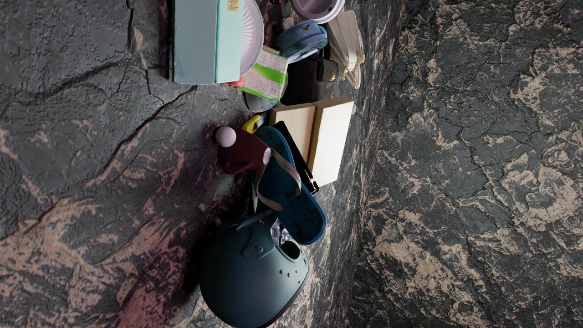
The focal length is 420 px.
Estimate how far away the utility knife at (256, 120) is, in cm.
97.6
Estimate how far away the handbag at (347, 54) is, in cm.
122.2
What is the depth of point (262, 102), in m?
0.91
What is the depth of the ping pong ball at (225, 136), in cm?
81.2
